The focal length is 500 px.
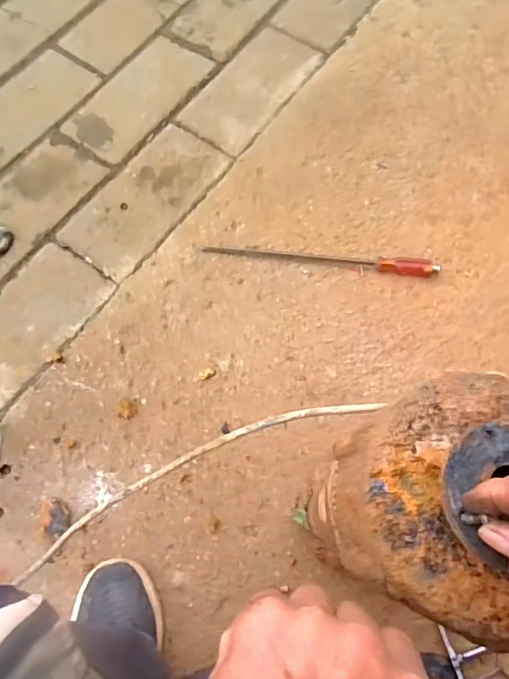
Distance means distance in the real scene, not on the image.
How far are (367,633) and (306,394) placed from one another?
1.693ft

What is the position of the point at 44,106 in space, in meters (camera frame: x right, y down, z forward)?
(-0.366, -0.405, 0.875)

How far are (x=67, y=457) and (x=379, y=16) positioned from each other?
3.191 ft

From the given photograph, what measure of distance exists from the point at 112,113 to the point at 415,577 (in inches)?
33.99

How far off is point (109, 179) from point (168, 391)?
1.235ft

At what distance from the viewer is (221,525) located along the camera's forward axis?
0.65 meters

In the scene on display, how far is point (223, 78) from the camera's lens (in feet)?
2.98

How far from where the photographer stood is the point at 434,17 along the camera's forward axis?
38.56 inches

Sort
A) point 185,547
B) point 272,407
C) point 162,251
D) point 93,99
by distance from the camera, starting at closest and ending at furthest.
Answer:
point 185,547, point 272,407, point 162,251, point 93,99

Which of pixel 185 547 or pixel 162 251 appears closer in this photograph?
pixel 185 547

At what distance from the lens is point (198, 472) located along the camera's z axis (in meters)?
0.67

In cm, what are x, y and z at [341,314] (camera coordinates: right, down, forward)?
(13.1, -3.8, 75.5)

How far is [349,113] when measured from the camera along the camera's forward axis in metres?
0.89

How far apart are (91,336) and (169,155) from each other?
13.53 inches

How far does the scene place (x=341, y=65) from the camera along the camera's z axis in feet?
3.05

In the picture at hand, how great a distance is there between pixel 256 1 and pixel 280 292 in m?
0.64

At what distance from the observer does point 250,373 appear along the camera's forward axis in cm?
72.1

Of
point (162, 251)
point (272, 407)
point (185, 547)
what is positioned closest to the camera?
point (185, 547)

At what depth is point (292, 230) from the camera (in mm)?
810

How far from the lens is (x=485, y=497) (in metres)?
0.24

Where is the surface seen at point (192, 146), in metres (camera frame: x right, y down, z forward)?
(-0.106, -0.330, 0.862)

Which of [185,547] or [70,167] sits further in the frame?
[70,167]

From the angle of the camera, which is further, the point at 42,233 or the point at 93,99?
the point at 93,99
